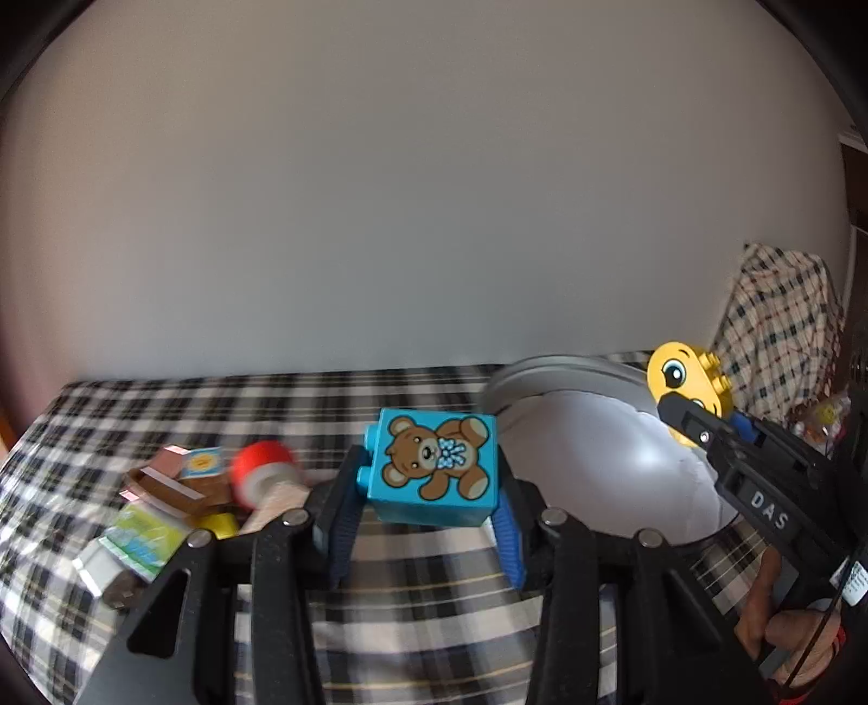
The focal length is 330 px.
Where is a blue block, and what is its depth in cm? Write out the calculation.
Pixel: (432, 470)
Endpoints: (371, 464), (497, 472)
Size in the image = sqrt((497 - 371)**2 + (472 - 464)**2) = 126 px
True size ~ 3.6 cm
Depth = focal length * true size / size in the image = 330 * 3.6 / 126 = 9.4 cm
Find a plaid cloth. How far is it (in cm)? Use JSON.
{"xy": [426, 620], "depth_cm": 15.7}
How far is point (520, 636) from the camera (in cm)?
14.5
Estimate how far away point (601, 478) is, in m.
0.26
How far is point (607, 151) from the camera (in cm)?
33.4
